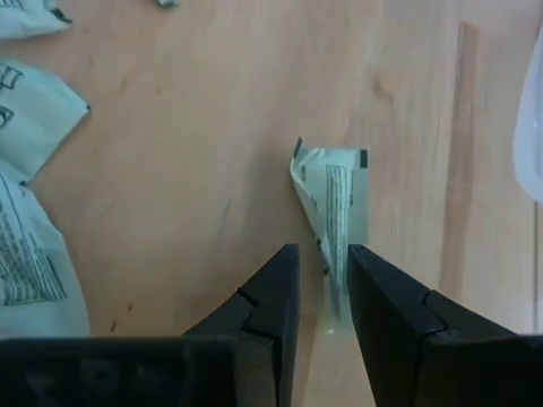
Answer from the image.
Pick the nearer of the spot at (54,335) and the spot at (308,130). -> The spot at (54,335).
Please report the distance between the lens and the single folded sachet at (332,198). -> 11.7 cm.
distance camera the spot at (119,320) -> 10.3 cm.
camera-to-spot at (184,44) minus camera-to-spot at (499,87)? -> -2.9 cm.
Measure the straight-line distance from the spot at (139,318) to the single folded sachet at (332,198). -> 6.6 cm.
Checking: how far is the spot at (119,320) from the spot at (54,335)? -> 1.5 cm.
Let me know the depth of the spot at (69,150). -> 10.9 cm.
